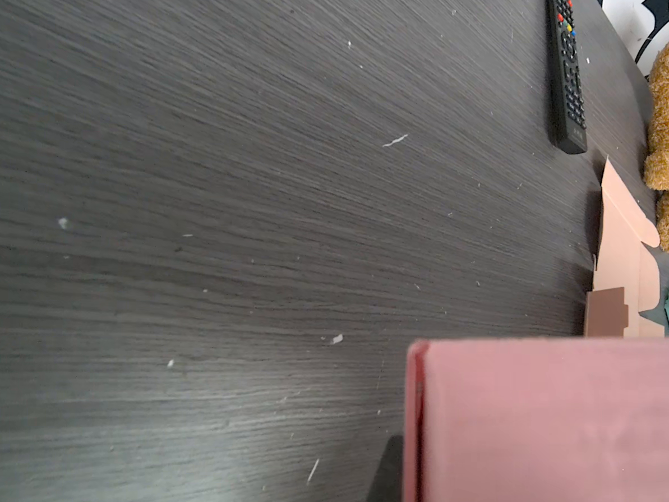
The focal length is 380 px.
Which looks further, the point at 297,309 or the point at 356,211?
the point at 356,211

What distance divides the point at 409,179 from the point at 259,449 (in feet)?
0.516

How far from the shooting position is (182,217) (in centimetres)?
16.9

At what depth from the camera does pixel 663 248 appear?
0.505m

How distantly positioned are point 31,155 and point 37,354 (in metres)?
0.061

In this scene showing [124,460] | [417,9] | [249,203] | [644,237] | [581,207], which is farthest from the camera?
[644,237]

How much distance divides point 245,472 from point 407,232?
14.0 cm

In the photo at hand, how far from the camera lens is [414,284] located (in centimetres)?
22.9

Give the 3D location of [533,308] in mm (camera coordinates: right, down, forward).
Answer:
(171, 46, 296)

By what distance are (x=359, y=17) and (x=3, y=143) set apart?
17.2 cm

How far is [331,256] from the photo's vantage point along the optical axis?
201 mm

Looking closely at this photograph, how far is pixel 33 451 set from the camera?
14.3 cm

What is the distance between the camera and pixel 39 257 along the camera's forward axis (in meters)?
0.148

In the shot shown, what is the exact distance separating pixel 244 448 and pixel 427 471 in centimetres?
13.9

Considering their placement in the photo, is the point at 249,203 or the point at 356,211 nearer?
the point at 249,203

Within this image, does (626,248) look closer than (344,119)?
No

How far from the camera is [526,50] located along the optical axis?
32.6 cm

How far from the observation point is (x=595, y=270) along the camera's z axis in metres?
0.363

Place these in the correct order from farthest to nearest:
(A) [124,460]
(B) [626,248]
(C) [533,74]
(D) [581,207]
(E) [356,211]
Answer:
(B) [626,248], (D) [581,207], (C) [533,74], (E) [356,211], (A) [124,460]

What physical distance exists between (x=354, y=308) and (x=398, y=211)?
62 mm

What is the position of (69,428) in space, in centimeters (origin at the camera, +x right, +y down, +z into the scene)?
(-8.4, 5.4, 14.8)

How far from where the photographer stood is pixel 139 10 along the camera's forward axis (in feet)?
0.548

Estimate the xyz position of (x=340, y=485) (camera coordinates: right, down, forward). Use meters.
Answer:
(0.005, 0.110, 0.194)
